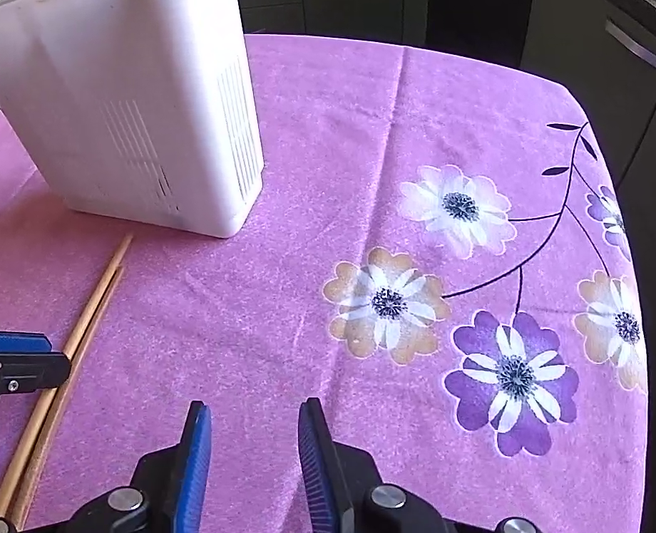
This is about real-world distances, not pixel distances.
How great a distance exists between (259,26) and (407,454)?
5.807 ft

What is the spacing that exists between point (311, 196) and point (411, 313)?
0.310 feet

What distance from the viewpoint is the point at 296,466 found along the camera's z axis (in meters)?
0.168

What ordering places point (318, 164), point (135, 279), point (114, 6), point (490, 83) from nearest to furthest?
point (114, 6)
point (135, 279)
point (318, 164)
point (490, 83)

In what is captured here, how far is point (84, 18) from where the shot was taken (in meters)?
0.130

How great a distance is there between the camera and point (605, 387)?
0.614 ft

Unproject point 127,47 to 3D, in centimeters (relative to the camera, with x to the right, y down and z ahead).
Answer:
(-7.2, -8.7, 14.1)

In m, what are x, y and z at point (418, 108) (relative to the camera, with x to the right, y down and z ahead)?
(0.072, -0.121, 0.319)

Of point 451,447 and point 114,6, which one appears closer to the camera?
point 114,6

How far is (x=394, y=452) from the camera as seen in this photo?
0.172 m

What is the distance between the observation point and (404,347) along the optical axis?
0.660 feet

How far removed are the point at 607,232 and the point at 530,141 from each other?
0.092m

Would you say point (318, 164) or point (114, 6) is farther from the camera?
point (318, 164)

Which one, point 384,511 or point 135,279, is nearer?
point 384,511

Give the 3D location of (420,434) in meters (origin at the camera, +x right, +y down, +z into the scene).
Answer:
(0.042, 0.070, 0.177)

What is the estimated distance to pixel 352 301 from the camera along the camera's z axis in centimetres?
21.7

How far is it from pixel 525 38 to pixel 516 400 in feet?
3.001

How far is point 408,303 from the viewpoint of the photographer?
0.707ft

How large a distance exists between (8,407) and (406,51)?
0.424 meters

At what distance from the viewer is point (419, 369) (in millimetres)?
195

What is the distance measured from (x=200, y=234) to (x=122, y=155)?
66 mm

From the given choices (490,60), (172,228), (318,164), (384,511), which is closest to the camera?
(384,511)

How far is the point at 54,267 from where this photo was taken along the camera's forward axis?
23.0 centimetres
